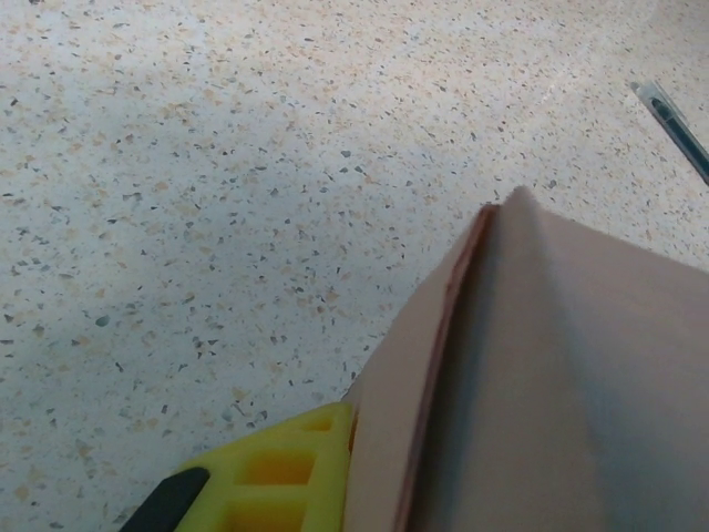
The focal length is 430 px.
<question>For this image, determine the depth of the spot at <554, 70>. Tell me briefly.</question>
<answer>About 267 mm.</answer>
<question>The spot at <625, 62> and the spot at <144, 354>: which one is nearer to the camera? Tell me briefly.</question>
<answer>The spot at <144, 354>, it seems.</answer>
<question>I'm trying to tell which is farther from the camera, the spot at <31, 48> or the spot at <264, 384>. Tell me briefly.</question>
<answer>That's the spot at <31, 48>.</answer>
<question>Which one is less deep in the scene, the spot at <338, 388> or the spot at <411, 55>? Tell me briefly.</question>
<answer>The spot at <338, 388> is nearer.</answer>
